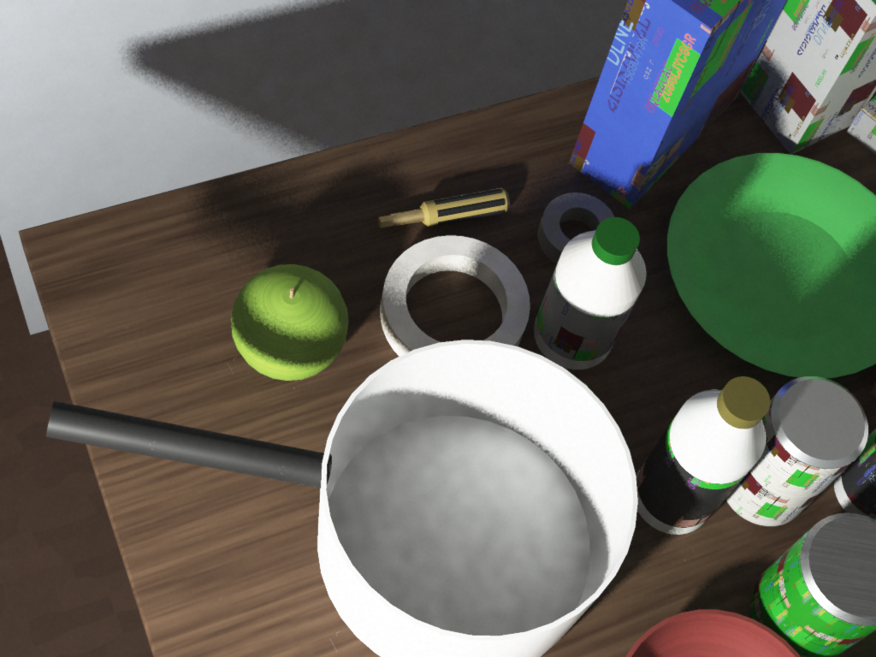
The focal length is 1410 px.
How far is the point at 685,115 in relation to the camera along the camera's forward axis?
1057mm

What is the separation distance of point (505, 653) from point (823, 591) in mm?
203

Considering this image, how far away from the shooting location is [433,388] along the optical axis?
0.978m

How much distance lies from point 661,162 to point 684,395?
18.6cm

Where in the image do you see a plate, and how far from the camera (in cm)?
(780,263), 111.7 cm

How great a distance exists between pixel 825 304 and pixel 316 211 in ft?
1.326

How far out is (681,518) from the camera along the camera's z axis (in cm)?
97.8

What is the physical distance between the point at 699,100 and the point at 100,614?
3.140 feet

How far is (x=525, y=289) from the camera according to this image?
41.55 inches

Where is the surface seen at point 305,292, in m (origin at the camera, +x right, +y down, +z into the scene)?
(-0.091, -0.025, 0.974)

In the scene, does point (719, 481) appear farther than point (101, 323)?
No

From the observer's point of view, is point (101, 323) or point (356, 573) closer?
point (356, 573)

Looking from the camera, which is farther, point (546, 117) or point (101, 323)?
point (546, 117)

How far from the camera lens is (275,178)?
1.101 meters

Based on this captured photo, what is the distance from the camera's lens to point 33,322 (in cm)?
175.2

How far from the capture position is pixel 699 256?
1.105m

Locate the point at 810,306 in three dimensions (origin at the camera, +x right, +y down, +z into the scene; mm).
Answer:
(291, -17, 1103)

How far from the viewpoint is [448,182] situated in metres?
1.119
